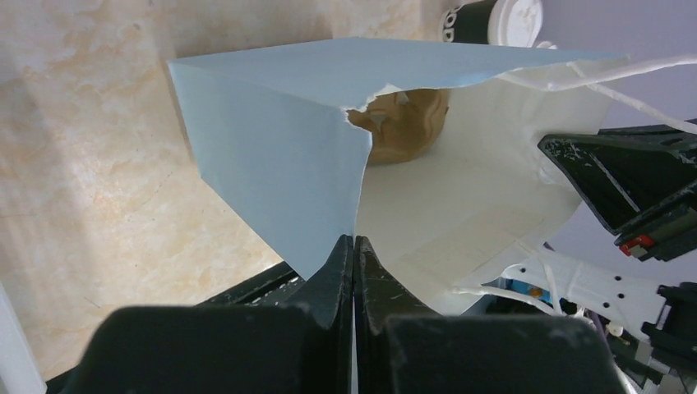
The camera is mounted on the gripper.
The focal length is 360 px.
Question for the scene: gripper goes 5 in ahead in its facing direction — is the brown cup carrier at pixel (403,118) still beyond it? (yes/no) Yes
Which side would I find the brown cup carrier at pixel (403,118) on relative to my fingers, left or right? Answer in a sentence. The brown cup carrier at pixel (403,118) lies to the gripper's right.
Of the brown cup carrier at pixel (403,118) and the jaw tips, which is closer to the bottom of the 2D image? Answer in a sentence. The jaw tips are nearer the bottom of the 2D image than the brown cup carrier at pixel (403,118).
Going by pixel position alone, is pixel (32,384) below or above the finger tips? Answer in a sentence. Pixel (32,384) appears below the finger tips in the image.
